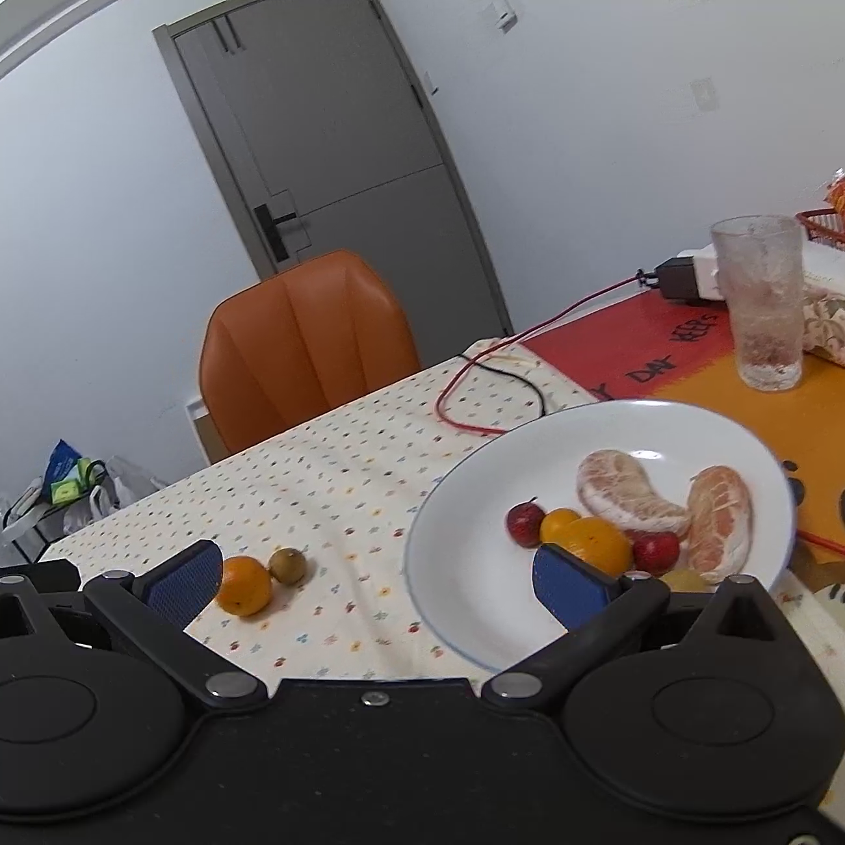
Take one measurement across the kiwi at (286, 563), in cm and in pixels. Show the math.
Physical size ≈ 2.9 cm
Edge pixels: (274, 552), (304, 581)
Size in pixels = √((304 - 274)² + (581 - 552)²) = 42 px
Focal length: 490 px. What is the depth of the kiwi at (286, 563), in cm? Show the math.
Distance from the camera = focal length × physical size / size in pixels = 490 × 2.9 / 42 = 33.8 cm
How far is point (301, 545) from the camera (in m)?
0.37
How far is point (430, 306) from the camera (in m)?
1.96
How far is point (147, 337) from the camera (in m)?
1.83
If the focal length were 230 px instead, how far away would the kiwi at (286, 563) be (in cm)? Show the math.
Distance from the camera = focal length × physical size / size in pixels = 230 × 2.9 / 42 = 15.9 cm
